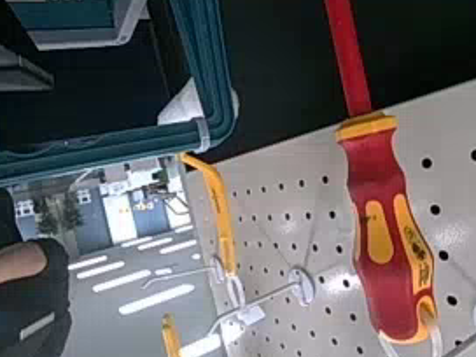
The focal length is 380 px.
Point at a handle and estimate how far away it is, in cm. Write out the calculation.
Pixel: (392, 256)
Edge pixels: (355, 120), (415, 341)
Size in the image = √((415 - 355)² + (341 - 120)²) = 229 px
Physical size ≈ 9.7 cm
Distance = focal length × physical size / size in the image = 380 × 9.7 / 229 = 16.1 cm
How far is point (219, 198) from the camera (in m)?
0.30
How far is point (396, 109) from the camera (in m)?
0.24
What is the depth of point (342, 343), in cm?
33.5
